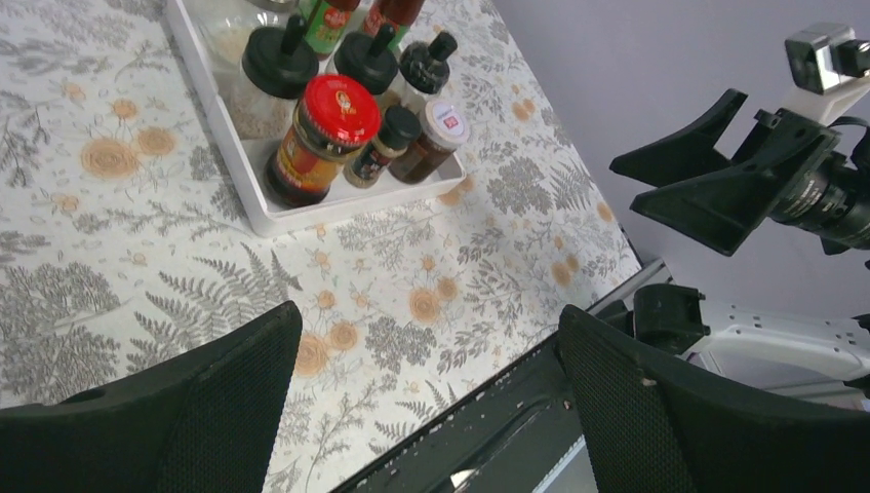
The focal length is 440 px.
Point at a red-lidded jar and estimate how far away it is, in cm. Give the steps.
Position in the image: (337, 115)
Edges: (291, 127), (350, 157)
Size in the image = √((350 − 291)² + (157 − 127)²) = 66 px
True size ≈ 5.2 cm
Depth = focal length × true size / size in the image = 440 × 5.2 / 66 = 34.7 cm
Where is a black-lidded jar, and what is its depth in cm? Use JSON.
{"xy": [400, 127], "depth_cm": 43.0}
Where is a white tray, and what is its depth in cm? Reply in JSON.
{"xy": [349, 200], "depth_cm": 44.7}
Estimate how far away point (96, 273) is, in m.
0.34
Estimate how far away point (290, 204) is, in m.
0.43
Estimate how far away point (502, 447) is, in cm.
48.3
